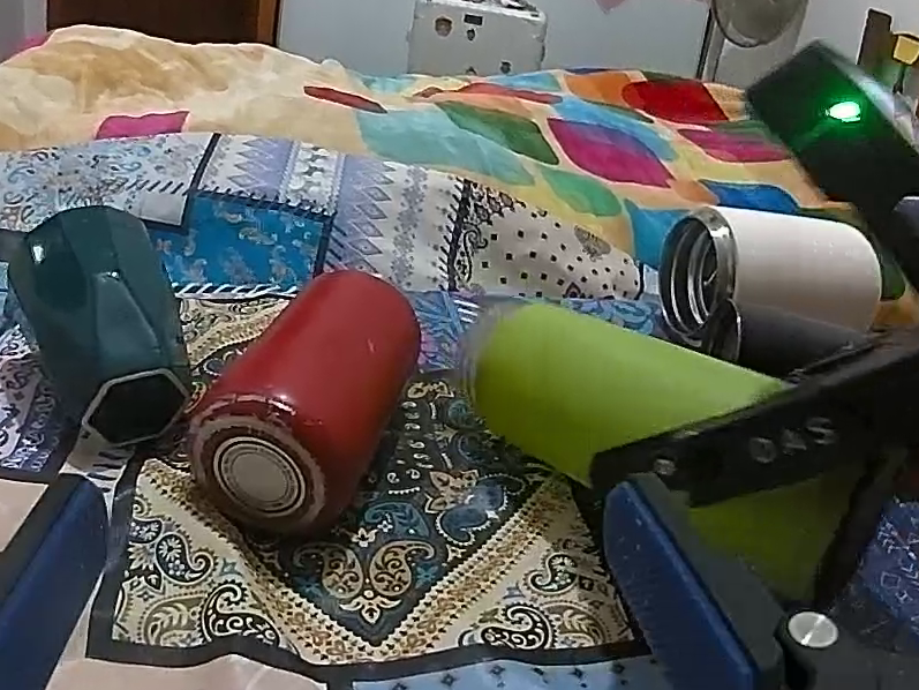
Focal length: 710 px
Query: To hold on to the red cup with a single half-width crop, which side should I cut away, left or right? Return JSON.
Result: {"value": "right"}
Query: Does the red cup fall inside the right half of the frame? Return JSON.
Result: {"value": "no"}
